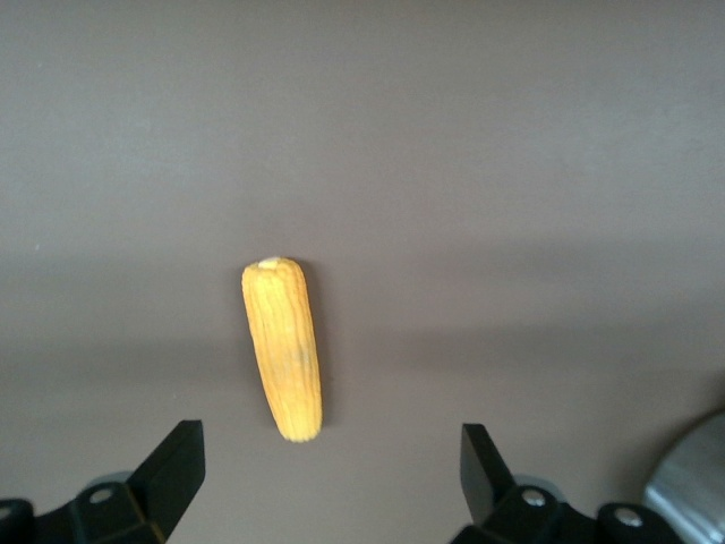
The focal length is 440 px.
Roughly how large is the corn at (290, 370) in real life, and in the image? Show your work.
Actual span ≈ 15.8 cm
Edge pixels: (267, 258), (305, 440)
Span in the image = √((305 - 267)² + (440 - 258)²) = 186 px
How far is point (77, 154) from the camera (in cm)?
35.6
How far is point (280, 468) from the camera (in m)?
0.412
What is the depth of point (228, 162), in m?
0.357
